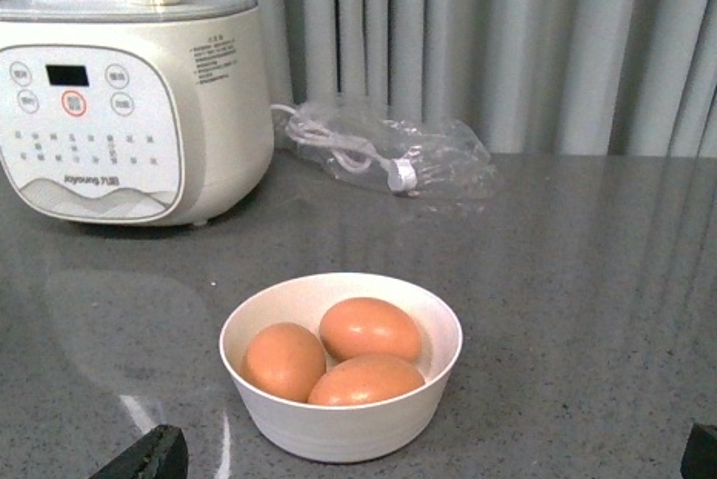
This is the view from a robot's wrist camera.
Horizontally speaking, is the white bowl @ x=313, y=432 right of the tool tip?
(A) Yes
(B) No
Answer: (B)
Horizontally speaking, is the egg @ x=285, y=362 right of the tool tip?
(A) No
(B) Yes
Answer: (A)
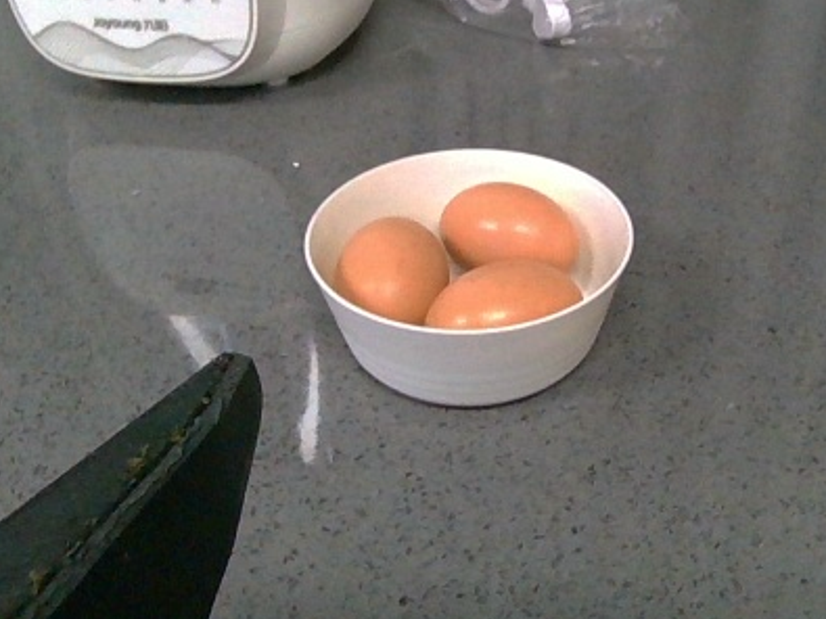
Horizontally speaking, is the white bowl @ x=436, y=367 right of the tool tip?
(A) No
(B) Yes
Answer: (A)
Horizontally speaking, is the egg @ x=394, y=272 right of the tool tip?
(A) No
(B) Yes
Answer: (A)
